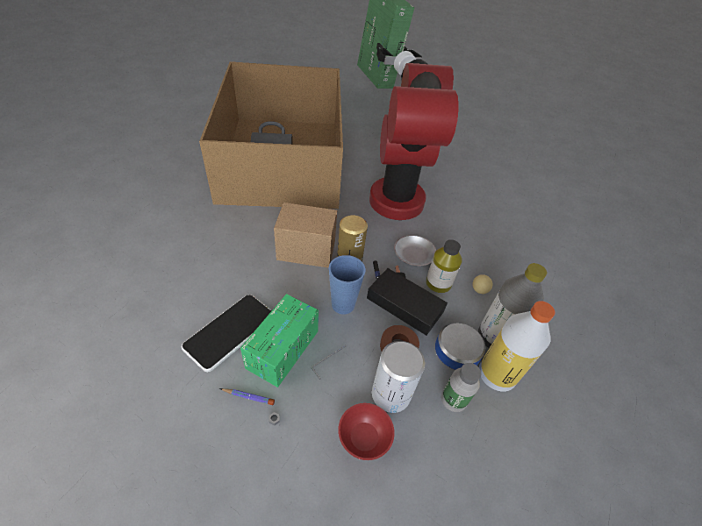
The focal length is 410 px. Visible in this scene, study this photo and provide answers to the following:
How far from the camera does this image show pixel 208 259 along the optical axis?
2.832 feet

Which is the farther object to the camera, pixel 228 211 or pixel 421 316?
pixel 228 211

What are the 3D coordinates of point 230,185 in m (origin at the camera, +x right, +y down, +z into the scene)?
(-0.276, -0.178, 0.941)

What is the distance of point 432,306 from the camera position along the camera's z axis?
78.5 cm

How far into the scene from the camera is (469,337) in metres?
0.743

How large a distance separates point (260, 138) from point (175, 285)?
0.454 meters

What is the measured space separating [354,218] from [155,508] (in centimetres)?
54.7

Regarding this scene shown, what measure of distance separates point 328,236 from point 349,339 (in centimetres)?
20.4

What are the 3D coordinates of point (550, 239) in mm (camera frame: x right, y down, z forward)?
(481, -56, 991)

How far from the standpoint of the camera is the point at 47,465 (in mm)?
583

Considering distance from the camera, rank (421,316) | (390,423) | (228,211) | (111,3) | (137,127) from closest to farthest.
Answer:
(390,423), (421,316), (228,211), (137,127), (111,3)

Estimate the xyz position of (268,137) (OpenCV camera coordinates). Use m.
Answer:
(-0.212, -0.325, 1.060)

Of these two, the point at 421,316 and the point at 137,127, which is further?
the point at 137,127

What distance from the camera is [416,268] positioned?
0.893 m

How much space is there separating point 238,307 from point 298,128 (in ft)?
2.201

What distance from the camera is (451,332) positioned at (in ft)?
2.449

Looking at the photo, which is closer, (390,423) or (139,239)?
(390,423)

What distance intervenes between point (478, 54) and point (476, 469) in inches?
66.35

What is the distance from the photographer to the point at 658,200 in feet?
3.730

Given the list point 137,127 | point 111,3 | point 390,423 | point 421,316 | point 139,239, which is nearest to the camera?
point 390,423

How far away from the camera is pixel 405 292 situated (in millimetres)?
803

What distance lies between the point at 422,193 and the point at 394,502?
681mm

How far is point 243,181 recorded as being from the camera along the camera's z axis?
93.6 centimetres
